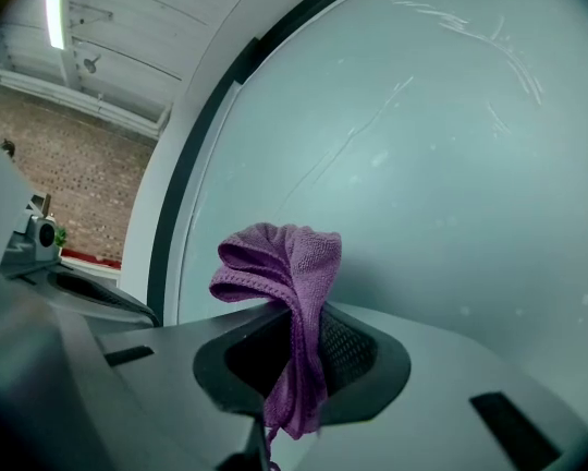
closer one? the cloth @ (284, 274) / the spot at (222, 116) The cloth @ (284, 274)
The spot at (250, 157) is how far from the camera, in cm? 27.9 cm
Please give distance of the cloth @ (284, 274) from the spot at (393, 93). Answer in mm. 178 mm
